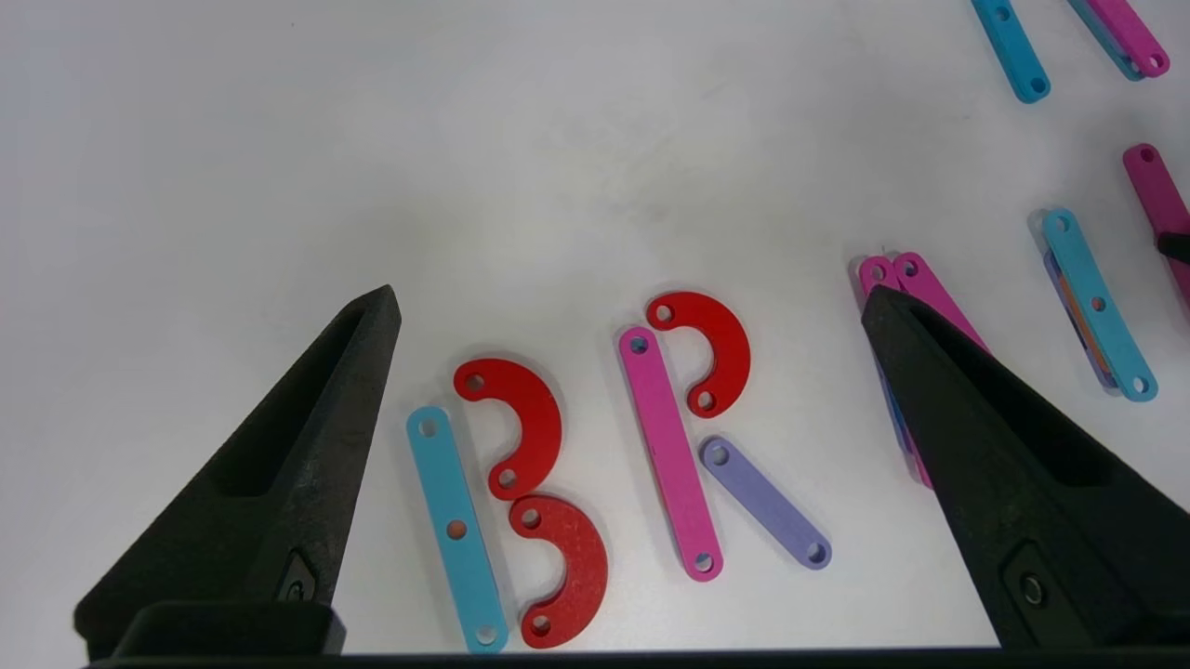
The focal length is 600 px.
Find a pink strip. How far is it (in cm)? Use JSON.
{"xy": [658, 416], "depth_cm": 30.4}
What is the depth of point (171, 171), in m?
0.307
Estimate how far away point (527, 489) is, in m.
0.295
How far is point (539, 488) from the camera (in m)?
0.302
